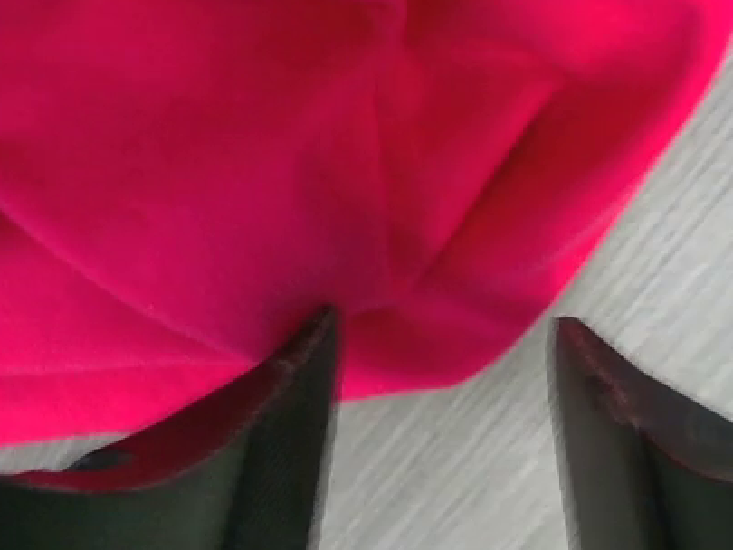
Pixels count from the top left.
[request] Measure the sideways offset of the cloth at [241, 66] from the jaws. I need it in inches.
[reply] 1.4 to the left
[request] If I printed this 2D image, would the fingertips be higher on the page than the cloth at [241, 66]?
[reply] no
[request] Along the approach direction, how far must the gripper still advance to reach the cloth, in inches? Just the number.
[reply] 0.9
